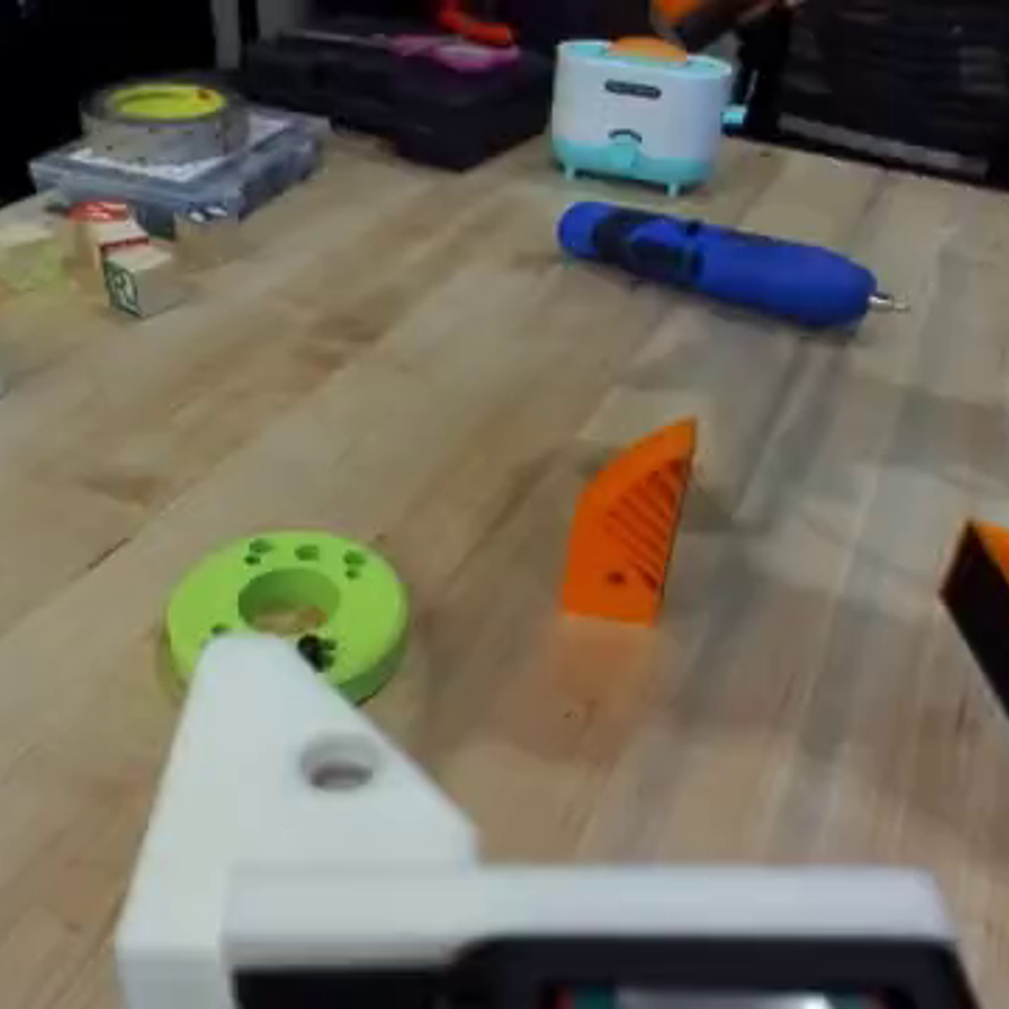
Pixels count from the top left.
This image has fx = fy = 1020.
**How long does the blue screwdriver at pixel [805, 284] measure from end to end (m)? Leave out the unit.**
0.233

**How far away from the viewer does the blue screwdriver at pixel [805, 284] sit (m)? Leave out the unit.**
0.614

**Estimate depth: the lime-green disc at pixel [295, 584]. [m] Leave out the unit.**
0.401

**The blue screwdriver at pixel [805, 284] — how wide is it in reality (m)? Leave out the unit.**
0.043

